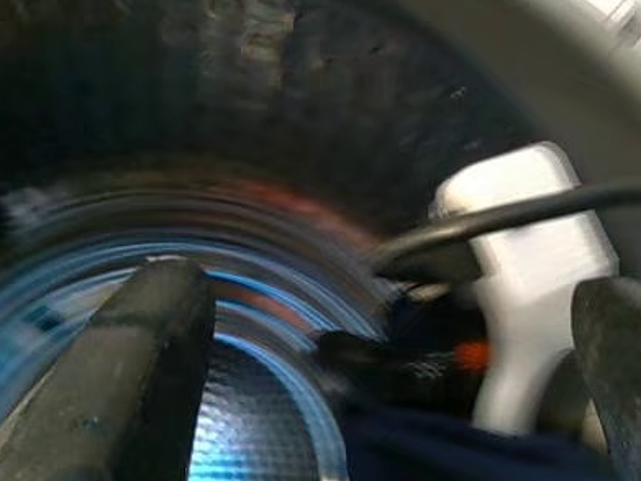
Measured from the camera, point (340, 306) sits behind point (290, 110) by 17.1 centimetres.
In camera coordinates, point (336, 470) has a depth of 68.7 centimetres.
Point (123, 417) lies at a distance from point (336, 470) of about 66.4 centimetres.
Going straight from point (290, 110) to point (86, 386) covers 51.4 centimetres.
